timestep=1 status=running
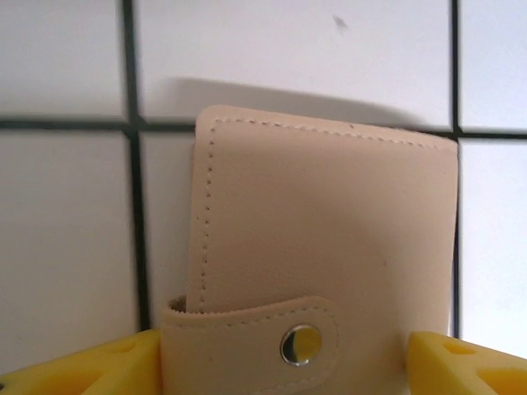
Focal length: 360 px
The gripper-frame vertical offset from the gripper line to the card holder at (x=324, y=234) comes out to 30 millimetres up.
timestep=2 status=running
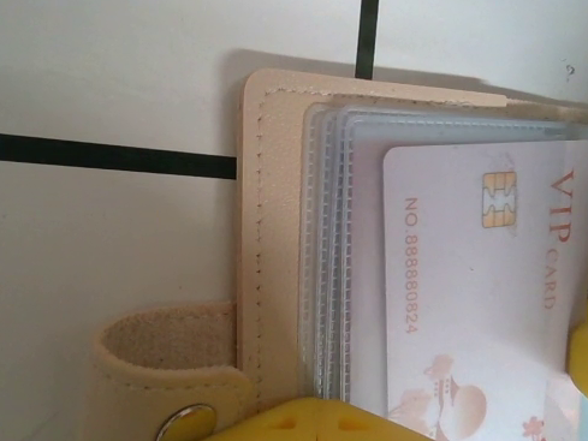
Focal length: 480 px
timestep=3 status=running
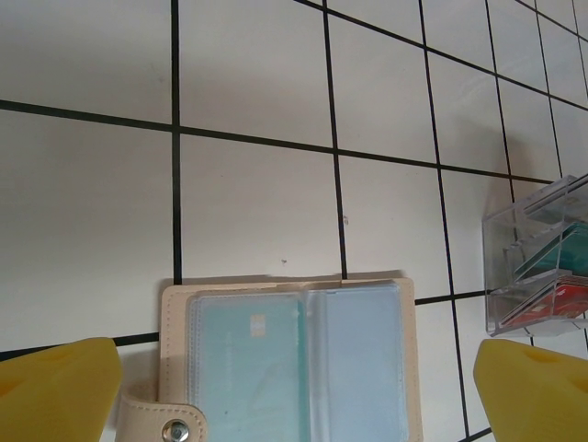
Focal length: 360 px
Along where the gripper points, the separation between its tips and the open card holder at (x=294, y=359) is 69 millimetres.
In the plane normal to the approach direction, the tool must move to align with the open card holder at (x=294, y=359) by 1 millimetre to the left and 75 millimetres down.
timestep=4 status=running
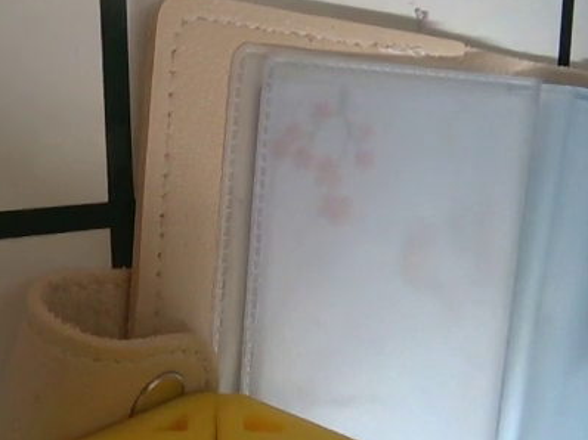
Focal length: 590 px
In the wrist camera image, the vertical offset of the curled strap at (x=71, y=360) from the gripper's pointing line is 21 millimetres up.
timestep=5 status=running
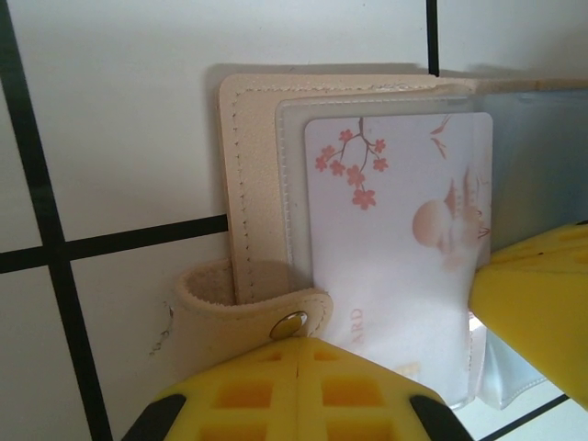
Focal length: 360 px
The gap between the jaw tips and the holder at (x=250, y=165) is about 50 millimetres.
